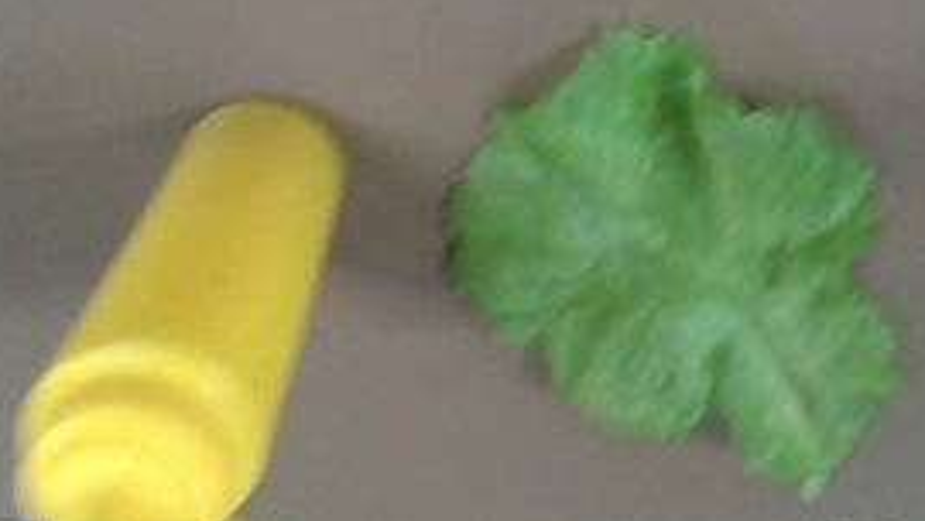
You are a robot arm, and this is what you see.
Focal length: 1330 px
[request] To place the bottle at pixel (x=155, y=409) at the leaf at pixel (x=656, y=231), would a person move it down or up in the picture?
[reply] up
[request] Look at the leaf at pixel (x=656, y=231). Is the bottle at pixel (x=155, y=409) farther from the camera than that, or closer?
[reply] closer
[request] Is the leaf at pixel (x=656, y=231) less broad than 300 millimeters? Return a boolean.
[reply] True
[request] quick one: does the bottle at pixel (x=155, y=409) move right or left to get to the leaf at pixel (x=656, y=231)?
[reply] right
